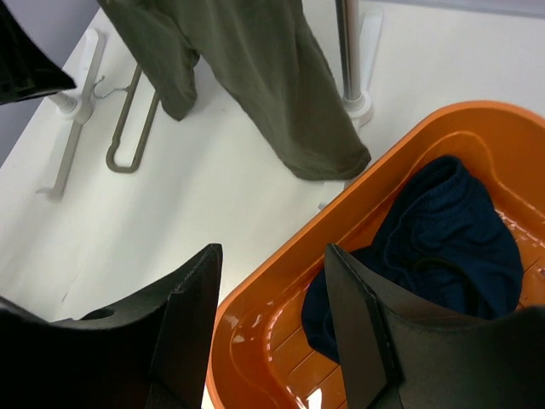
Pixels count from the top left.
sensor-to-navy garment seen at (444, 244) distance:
0.347 m
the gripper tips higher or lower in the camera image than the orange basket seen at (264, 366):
higher
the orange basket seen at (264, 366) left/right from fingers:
left: 0.012 m
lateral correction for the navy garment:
right
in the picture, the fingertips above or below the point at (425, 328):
above
